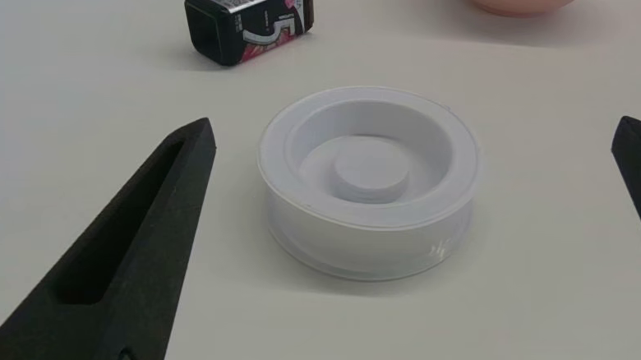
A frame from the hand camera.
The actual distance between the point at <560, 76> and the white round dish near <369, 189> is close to 19.6 cm.
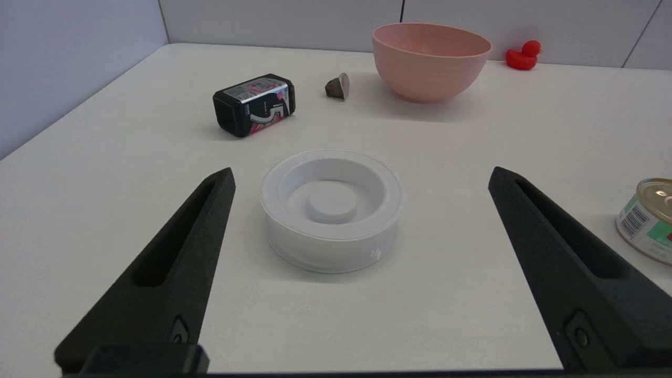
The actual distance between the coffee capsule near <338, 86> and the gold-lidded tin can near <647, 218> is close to 33.4 cm.
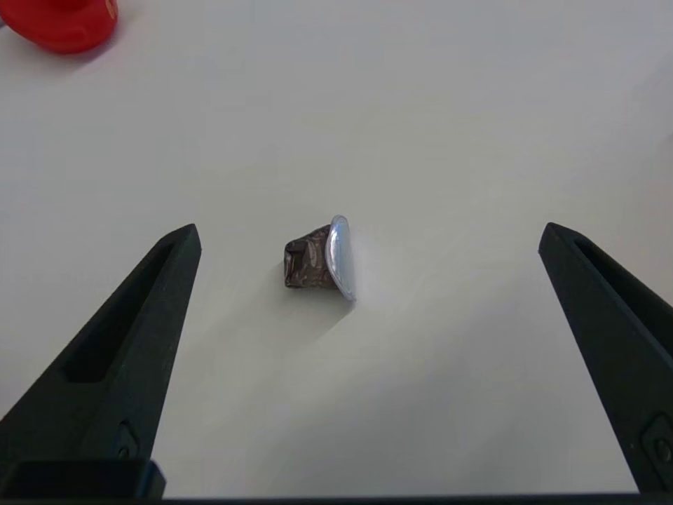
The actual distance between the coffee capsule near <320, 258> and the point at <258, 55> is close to 12.5 cm.
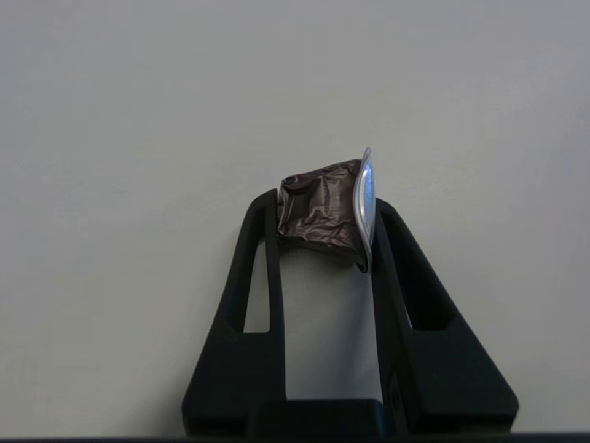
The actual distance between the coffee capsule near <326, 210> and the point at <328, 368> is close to 4.5 cm.
